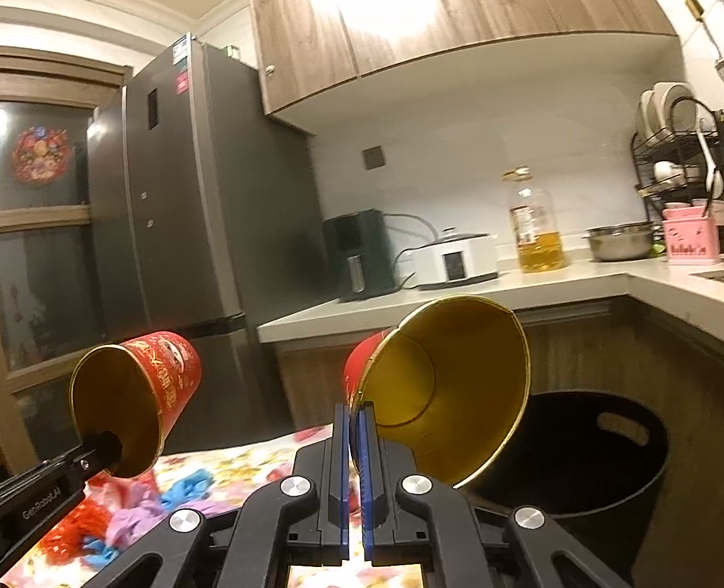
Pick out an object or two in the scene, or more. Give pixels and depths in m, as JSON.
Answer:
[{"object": "black bin", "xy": [577, 460], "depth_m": 0.347}]

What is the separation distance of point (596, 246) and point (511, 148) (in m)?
0.49

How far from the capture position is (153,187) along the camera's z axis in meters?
0.96

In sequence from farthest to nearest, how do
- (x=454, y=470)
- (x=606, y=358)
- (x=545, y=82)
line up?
(x=545, y=82), (x=606, y=358), (x=454, y=470)

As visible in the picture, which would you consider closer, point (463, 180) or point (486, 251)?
point (486, 251)

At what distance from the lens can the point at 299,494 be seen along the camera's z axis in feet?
0.24

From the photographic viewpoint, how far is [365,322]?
899mm

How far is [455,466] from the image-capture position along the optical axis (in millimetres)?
136

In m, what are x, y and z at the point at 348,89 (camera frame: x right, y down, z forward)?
(-0.040, -0.710, 1.103)

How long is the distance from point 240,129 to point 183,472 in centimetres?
102.1

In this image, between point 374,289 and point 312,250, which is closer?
point 374,289

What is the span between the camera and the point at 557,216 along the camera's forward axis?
1.19m

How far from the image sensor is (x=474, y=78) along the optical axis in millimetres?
1125

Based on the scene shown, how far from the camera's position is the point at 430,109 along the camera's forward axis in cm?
130.3

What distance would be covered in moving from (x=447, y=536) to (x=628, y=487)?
0.37 metres

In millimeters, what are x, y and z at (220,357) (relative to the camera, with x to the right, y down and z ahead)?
(-391, 172, 937)

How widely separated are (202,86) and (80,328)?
104.7 centimetres

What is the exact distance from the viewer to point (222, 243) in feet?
3.07
